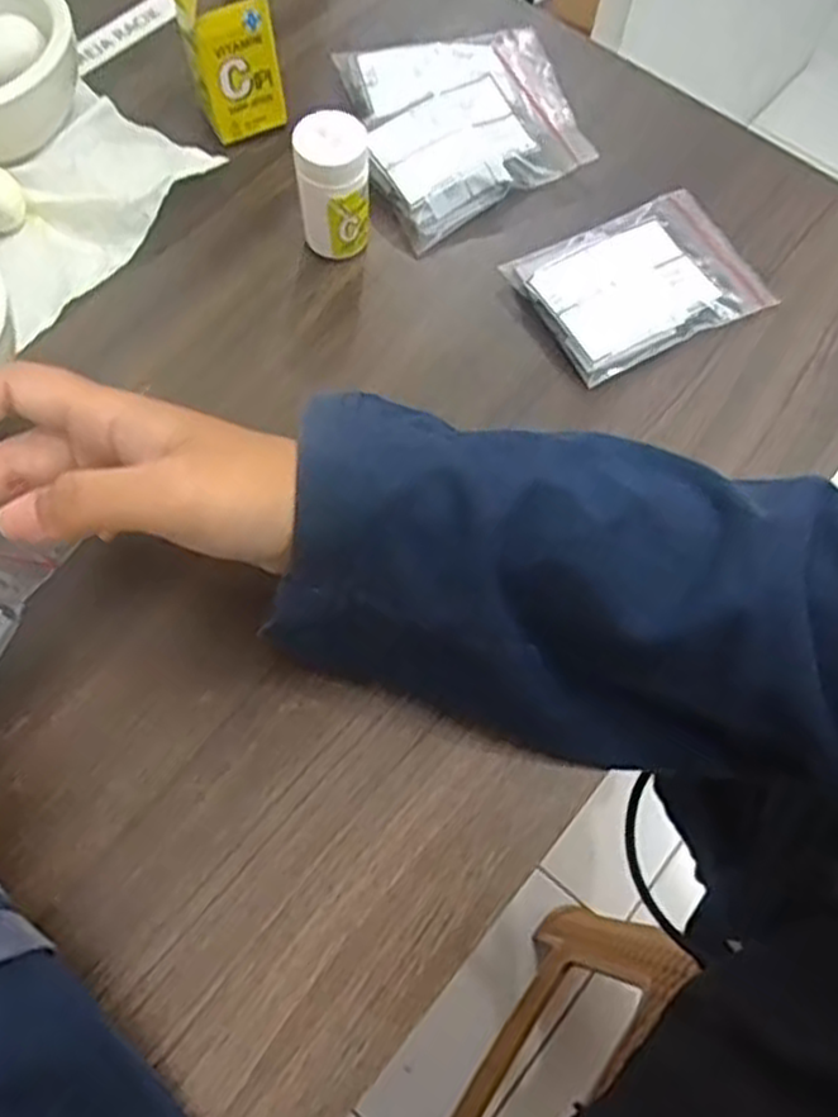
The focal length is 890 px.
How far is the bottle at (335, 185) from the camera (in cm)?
36.9
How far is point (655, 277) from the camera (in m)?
0.376
